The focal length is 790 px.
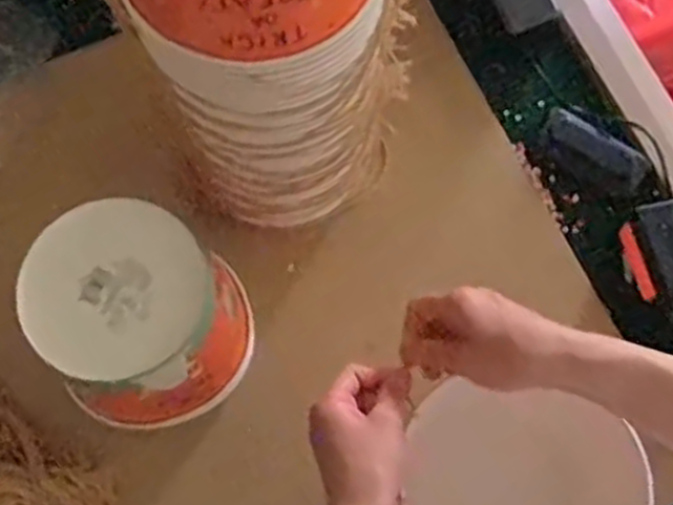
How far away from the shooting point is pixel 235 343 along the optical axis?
26.27 inches

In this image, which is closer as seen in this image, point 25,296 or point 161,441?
point 25,296

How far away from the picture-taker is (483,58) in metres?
0.758

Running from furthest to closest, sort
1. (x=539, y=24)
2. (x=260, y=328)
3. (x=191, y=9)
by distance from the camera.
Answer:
(x=539, y=24) → (x=260, y=328) → (x=191, y=9)

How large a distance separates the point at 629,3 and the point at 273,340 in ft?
2.102

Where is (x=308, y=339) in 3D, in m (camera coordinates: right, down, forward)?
(-0.025, 0.075, 0.682)

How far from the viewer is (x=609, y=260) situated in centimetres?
69.5

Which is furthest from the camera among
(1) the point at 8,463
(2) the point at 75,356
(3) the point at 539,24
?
(3) the point at 539,24

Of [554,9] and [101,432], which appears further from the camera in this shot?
[554,9]

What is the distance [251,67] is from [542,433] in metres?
0.379

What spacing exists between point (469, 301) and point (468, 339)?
25 millimetres

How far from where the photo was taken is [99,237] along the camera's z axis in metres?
0.547

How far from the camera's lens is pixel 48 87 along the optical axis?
71.9 centimetres

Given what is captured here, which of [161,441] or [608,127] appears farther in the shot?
[608,127]

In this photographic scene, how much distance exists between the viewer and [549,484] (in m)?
0.641

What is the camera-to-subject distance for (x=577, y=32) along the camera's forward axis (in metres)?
0.764

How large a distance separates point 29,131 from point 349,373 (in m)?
0.392

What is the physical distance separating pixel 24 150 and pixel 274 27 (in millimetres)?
378

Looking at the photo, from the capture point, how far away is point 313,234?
702 mm

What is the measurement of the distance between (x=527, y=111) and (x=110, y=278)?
1.384ft

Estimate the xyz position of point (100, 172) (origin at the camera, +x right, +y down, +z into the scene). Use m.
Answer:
(-0.212, -0.071, 0.707)

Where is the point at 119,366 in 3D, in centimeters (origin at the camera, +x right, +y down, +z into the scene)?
(-14.4, 7.6, 52.0)

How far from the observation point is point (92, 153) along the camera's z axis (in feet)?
2.325
